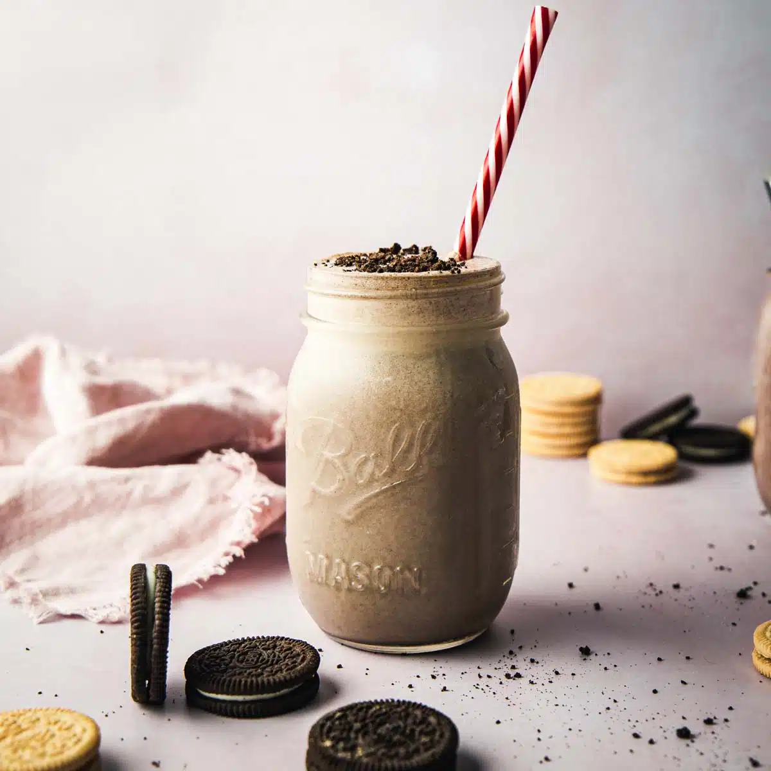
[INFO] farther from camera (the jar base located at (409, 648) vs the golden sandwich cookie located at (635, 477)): the golden sandwich cookie
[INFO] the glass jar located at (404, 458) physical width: 8.1 centimetres
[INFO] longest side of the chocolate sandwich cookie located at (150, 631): 4.6 centimetres
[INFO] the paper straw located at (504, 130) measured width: 0.6 centimetres
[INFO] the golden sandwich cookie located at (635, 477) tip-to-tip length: 4.0 centimetres
